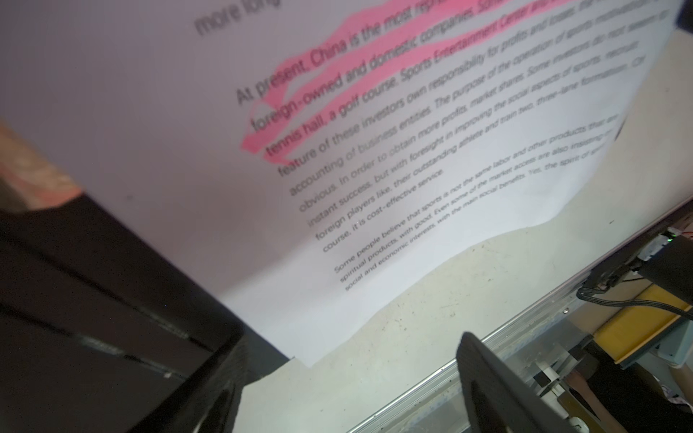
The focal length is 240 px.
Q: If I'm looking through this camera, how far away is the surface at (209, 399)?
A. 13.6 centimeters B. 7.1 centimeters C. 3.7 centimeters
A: B
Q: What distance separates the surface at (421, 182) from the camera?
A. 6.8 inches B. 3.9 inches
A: B
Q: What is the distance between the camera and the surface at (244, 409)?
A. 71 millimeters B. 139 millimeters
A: B
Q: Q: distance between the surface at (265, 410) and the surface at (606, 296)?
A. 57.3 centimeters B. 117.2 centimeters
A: A
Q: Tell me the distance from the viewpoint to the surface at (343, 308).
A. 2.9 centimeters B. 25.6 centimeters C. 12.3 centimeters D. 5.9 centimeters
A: C
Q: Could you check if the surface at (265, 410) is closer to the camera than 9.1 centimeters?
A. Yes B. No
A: B
